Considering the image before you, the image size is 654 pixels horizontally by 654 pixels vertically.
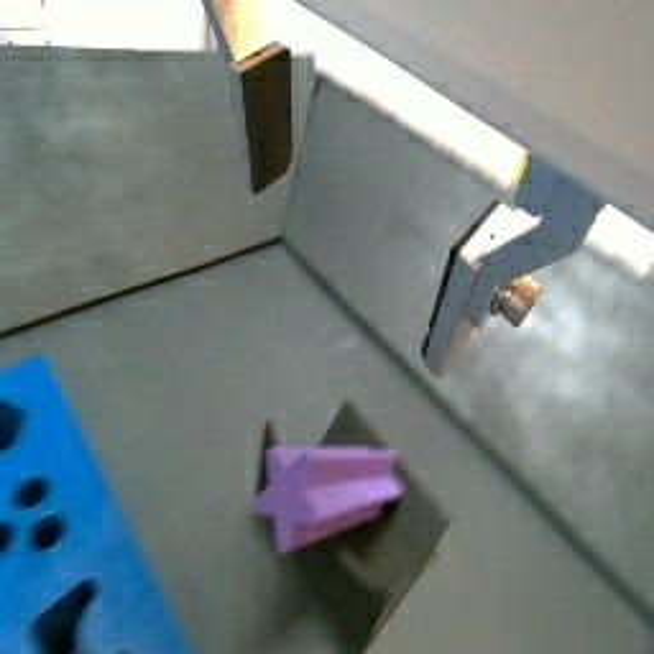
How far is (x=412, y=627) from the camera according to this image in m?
0.299

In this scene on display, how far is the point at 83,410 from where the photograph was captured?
0.354m

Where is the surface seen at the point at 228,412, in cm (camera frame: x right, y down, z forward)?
(-8.8, 6.0, 38.7)

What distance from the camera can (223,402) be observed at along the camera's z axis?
1.290 ft

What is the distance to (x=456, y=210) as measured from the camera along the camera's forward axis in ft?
1.634

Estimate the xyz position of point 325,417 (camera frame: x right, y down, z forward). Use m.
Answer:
(0.007, 0.067, 0.410)

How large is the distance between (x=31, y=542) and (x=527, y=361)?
443 mm

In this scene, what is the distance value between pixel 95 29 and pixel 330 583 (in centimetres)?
90.1

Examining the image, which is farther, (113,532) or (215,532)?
(215,532)

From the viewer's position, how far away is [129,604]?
224mm

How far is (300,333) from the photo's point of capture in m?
0.482

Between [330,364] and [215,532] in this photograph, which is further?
[330,364]

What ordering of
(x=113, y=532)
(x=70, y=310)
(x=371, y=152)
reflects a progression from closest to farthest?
1. (x=113, y=532)
2. (x=70, y=310)
3. (x=371, y=152)

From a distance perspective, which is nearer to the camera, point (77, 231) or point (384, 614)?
point (384, 614)

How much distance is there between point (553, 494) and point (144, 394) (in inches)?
15.90

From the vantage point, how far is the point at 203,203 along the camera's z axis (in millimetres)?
516

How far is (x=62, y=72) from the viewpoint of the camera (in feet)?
1.384

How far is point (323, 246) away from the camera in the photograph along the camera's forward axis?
1.839 feet

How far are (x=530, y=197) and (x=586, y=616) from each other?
0.364 meters

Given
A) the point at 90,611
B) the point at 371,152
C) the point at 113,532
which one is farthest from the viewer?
the point at 371,152

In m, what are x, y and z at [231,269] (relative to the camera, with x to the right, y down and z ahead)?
(-0.117, -0.060, 0.532)

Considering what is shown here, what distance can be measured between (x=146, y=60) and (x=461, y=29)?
1.691 ft

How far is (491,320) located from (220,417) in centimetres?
30.5
